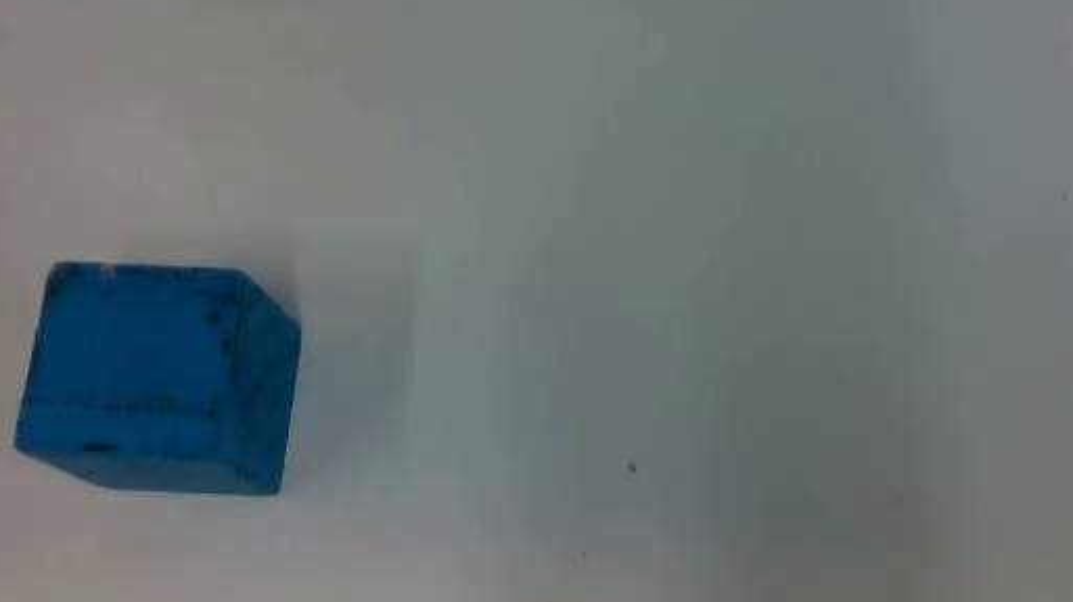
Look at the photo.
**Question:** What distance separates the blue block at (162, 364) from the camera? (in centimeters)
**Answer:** about 31.7 cm

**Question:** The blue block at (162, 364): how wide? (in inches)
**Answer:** about 2.6 in

